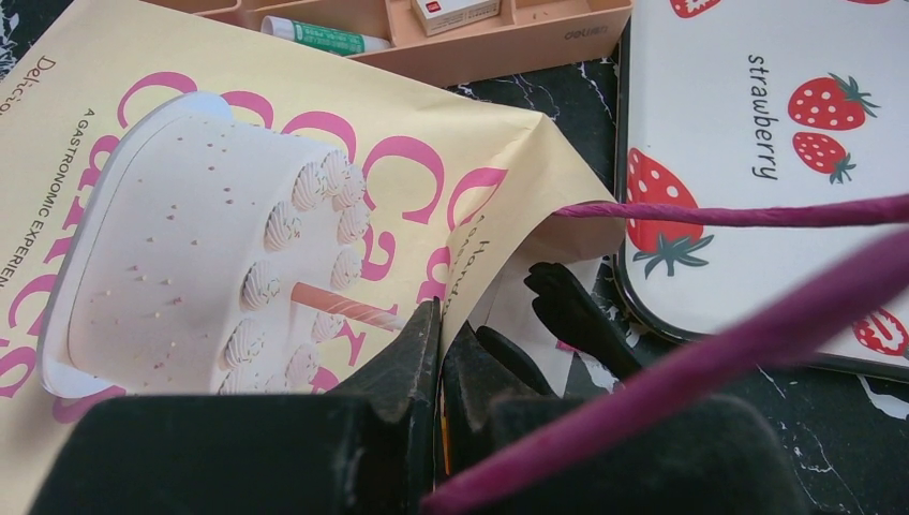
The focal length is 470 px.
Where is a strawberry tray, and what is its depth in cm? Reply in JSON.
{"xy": [765, 101], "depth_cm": 32.4}
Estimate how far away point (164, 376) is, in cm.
12.1
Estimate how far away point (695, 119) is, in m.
0.317
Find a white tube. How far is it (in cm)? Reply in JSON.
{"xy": [345, 43], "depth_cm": 28.6}
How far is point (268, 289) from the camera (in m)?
0.129
